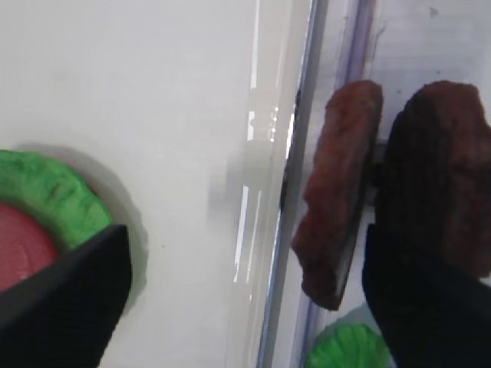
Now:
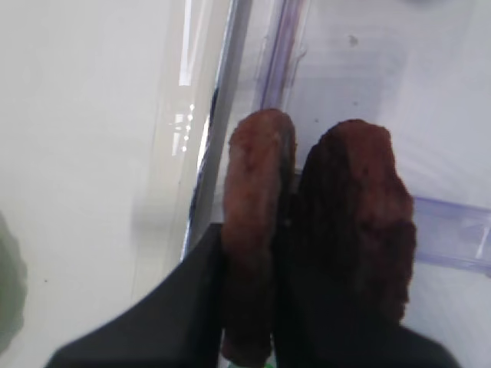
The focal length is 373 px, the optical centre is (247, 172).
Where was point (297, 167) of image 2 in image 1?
[381, 137]
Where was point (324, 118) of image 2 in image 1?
[407, 89]
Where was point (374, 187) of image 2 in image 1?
[464, 134]
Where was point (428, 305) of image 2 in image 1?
out of view
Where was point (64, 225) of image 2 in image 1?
[177, 199]
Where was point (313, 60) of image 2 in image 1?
[393, 35]
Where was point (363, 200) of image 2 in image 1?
[454, 146]
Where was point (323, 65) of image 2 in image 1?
[403, 38]
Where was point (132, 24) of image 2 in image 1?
[226, 21]
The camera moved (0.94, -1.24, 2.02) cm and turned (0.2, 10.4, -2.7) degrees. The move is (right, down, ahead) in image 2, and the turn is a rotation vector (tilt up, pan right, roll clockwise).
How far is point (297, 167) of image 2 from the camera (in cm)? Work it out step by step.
Match in image 1: (381, 137)
Lens distortion: small
With the camera's turn undone = (381, 137) rotated by (-0.2, -10.4, 2.7) degrees = (310, 144)
Disparity in y = 144 − 167 = -23 px
Pixels from centre = 144 − 172 = -28 px
Depth = (focal length × move down − pixels from centre × move ahead) ÷ disparity = (373 × (-1.24) − (-28) × 2.02) ÷ (-23) = (-462.52 − (-56.56)) ÷ (-23) = -405.96 ÷ (-23) = 17.7 cm
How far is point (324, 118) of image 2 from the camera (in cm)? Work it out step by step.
Match in image 1: (407, 89)
Lens distortion: small
With the camera's turn undone = (407, 89) rotated by (-0.2, -10.4, 2.7) degrees = (335, 101)
Disparity in y = 101 − 118 = -17 px
Pixels from centre = 101 − 172 = -71 px
Depth = (focal length × move down − pixels from centre × move ahead) ÷ disparity = (373 × (-1.24) − (-71) × 2.02) ÷ (-17) = (-462.52 − (-143.42)) ÷ (-17) = -319.1 ÷ (-17) = 18.8 cm
